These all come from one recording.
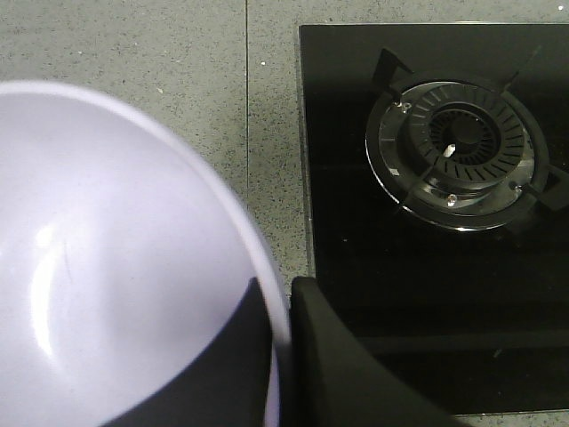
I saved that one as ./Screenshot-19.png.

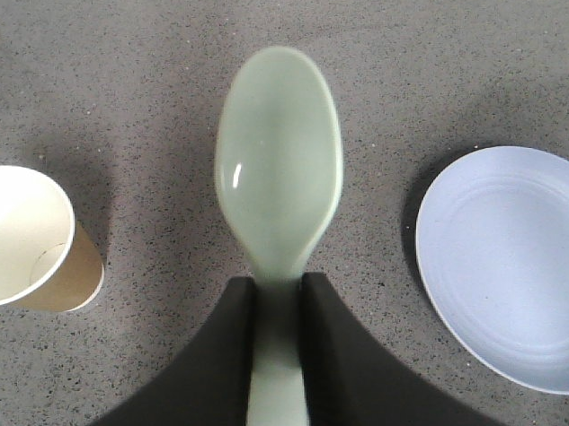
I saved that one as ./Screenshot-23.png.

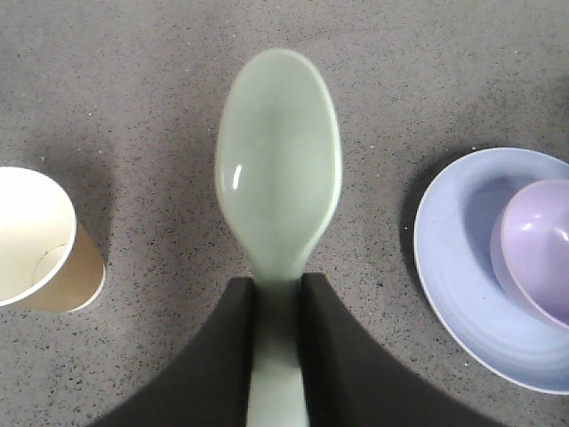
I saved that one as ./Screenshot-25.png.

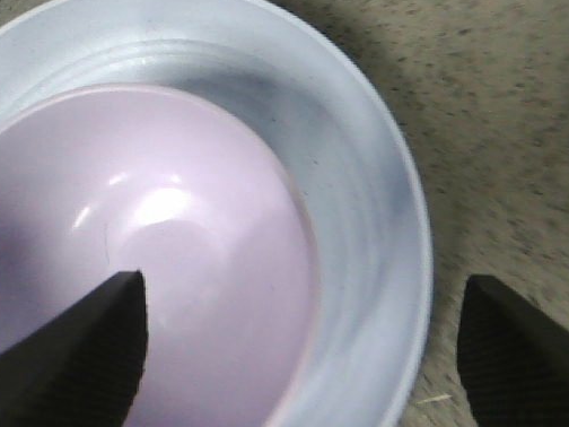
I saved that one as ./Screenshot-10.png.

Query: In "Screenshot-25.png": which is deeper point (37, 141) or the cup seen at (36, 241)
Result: point (37, 141)
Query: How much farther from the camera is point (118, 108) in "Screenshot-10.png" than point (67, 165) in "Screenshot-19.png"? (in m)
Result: 0.046
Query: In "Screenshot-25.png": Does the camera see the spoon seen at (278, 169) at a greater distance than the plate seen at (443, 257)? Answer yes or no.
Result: no
